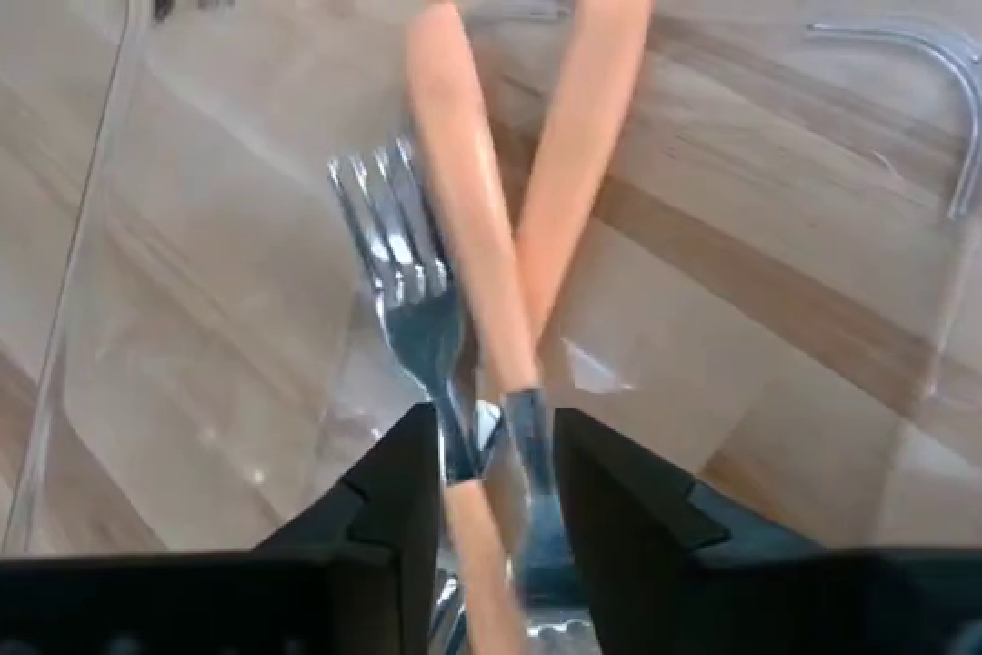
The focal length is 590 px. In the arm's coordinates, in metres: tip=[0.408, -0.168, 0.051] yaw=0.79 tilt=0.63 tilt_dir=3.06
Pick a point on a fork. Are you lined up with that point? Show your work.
Fork: pixel (377, 188)
Going straight down, the gripper lands at: (578, 416)
Gap right in the picture: about -0.051 m
Gap up in the picture: about 0.063 m
Picture right, in the arm's axes = (cos(yaw), sin(yaw)) = (cos(0.79), sin(0.79)) = (0.704, 0.710)
Picture up, in the arm's axes = (-sin(yaw), cos(yaw)) = (-0.710, 0.704)
Move = gap right * picture right + gap up * picture up = -0.051 * (0.704, 0.710) + 0.063 * (-0.710, 0.704) = (-0.081, 0.008) m
New position = tip + move = (0.408, -0.168) + (-0.081, 0.008) = (0.327, -0.160) m
Length of the move = sqrt((-0.081)^2 + 0.008^2) = 0.081 m
Lined up (within 0.02 m)? 0.081 >= 0.02, so no
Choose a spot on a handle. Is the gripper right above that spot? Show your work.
Handle: pixel (450, 110)
Going straight down, the gripper lands at: (578, 416)
Gap right in the picture: about -0.022 m
Gap up in the picture: about 0.074 m
Picture right, in the arm's axes = (cos(yaw), sin(yaw)) = (cos(0.79), sin(0.79)) = (0.704, 0.710)
Picture up, in the arm's axes = (-sin(yaw), cos(yaw)) = (-0.710, 0.704)
Move = gap right * picture right + gap up * picture up = -0.022 * (0.704, 0.710) + 0.074 * (-0.710, 0.704) = (-0.068, 0.036) m
New position = tip + move = (0.408, -0.168) + (-0.068, 0.036) = (0.340, -0.132) m
Length of the move = sqrt((-0.068)^2 + 0.036^2) = 0.077 m
Lined up (within 0.02 m)? 0.077 >= 0.02, so no
